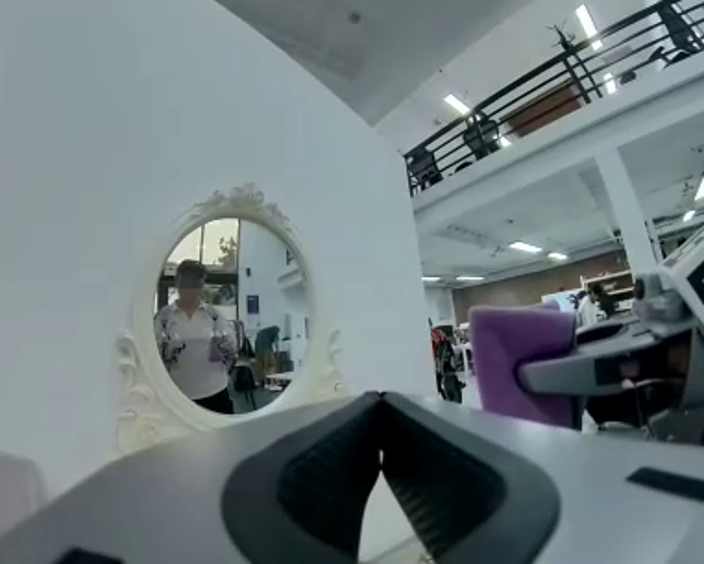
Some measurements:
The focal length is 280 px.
Depth comparison between the cloth located at x=520, y=363 and point x=453, y=165: which is farther?
Options: point x=453, y=165 | the cloth located at x=520, y=363
Answer:
point x=453, y=165
Please tell me the depth of point x=488, y=167 as seen from the camera.
Options: 2.5 m | 1.2 m
Answer:
2.5 m
point x=470, y=39 vs point x=588, y=178, which is further away
Options: point x=470, y=39 | point x=588, y=178
Answer:
point x=470, y=39
